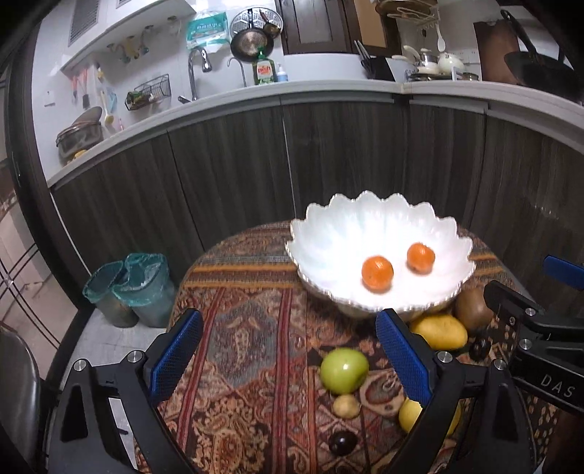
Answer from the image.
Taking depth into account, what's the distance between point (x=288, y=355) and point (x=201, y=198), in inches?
Around 27.8 in.
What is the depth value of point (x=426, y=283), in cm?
It's 29.1 cm away.
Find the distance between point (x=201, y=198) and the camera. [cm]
Approximately 78.3 cm.
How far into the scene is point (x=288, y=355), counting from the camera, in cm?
Depth: 24.0 cm.
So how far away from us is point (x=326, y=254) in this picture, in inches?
It's about 14.6 in away.
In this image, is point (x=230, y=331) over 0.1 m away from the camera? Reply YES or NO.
YES.
